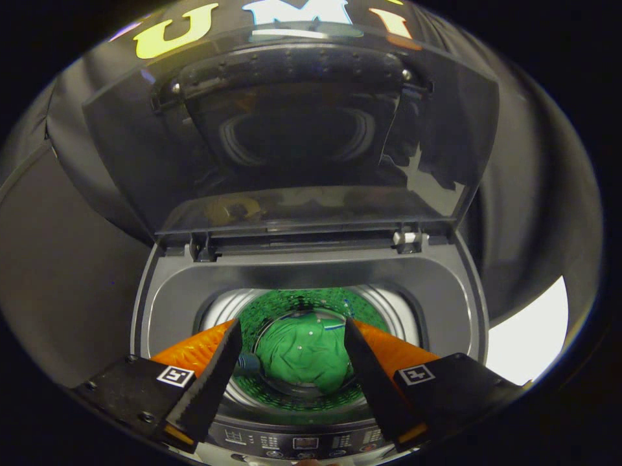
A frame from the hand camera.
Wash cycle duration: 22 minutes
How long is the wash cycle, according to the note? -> 22 minutes
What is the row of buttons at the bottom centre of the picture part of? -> It is the control panel of a top-loading washing machine.
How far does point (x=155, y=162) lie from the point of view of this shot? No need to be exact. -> 14 centimeters
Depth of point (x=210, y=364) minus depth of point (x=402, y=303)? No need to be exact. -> -15 centimeters
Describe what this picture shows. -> A two-fingered gripper with orange parts reaches over an open top-loading washing machine with green material inside.
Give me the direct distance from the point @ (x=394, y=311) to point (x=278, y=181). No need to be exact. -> 21 centimeters
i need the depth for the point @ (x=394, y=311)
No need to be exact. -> 22 centimeters
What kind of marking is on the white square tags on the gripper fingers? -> A black-and-white square marker pattern
